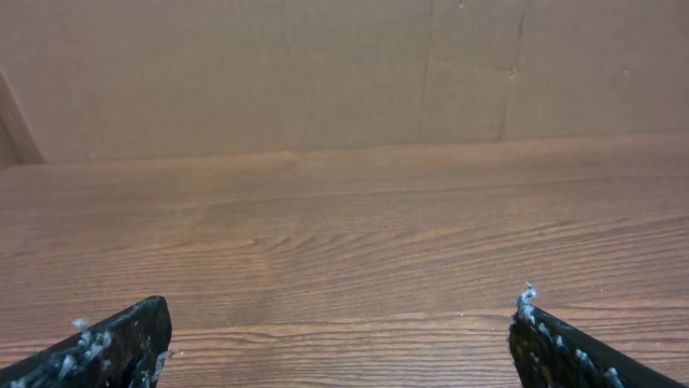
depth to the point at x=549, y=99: 23 inches
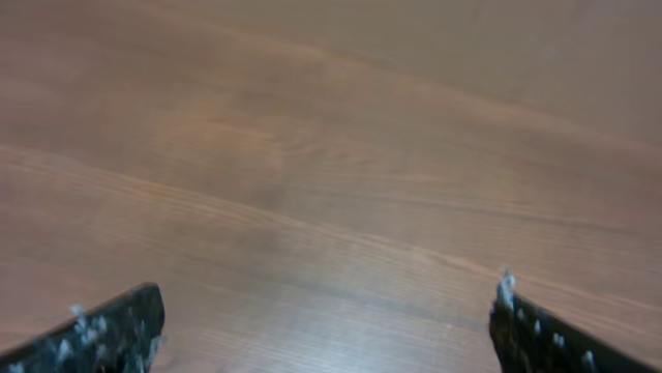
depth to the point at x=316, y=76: 22 inches
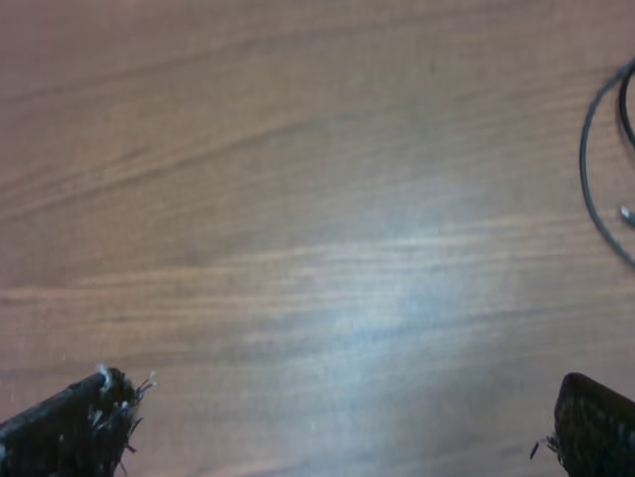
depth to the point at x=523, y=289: 12 inches
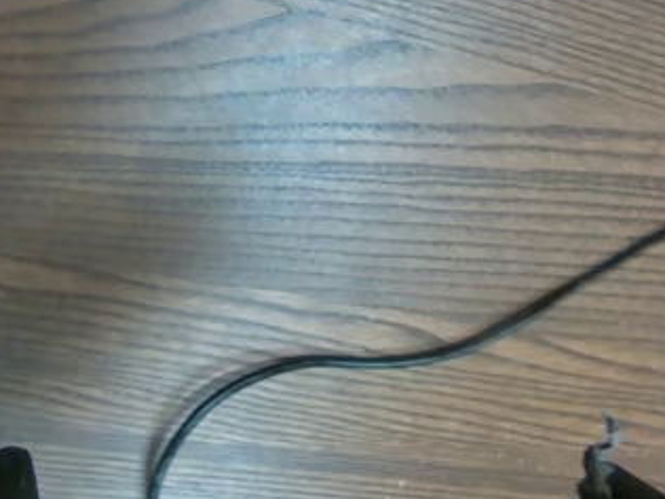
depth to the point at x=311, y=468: 13 inches
